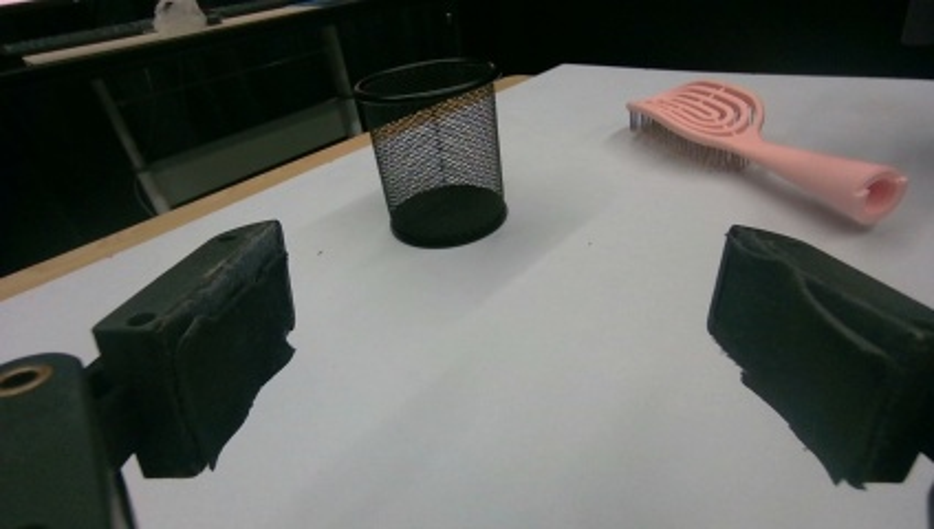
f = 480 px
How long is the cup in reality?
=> 126 millimeters
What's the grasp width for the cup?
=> 76 millimeters
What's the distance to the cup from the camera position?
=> 277 millimeters
